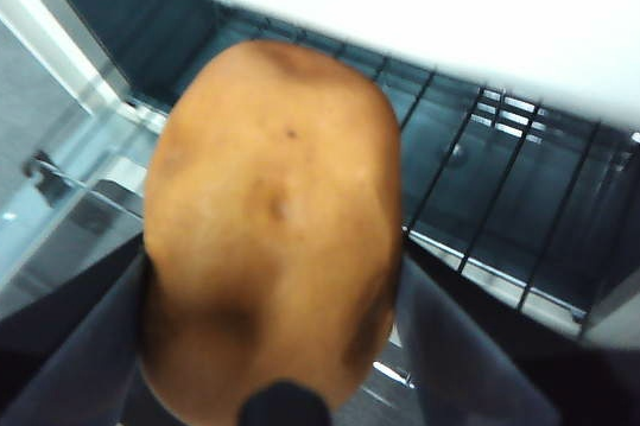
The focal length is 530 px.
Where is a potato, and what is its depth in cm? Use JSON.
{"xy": [272, 190], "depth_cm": 9.9}
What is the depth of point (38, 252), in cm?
32.1
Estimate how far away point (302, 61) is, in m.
0.117
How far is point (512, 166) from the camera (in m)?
0.278
